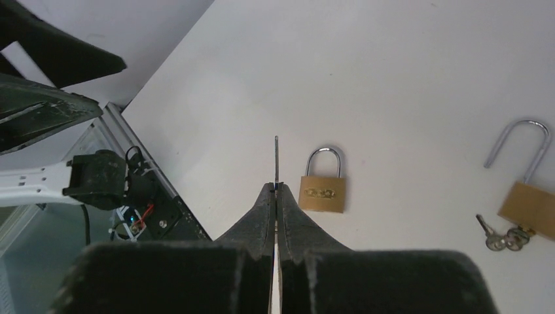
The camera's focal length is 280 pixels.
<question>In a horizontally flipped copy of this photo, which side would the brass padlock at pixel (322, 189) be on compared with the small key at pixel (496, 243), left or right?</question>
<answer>Right.</answer>
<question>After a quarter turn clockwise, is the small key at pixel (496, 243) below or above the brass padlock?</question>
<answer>Below.</answer>
